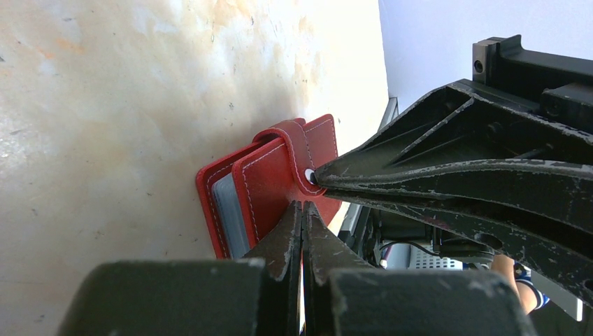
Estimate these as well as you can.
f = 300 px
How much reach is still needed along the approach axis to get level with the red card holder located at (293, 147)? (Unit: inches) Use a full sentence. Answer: The approach-axis offset between the TCP and the red card holder located at (293, 147) is 0.7 inches.
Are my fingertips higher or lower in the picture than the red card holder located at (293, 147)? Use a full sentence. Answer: In the picture, the fingertips appear lower than the red card holder located at (293, 147).
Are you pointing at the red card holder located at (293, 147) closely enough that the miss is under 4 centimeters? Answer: yes
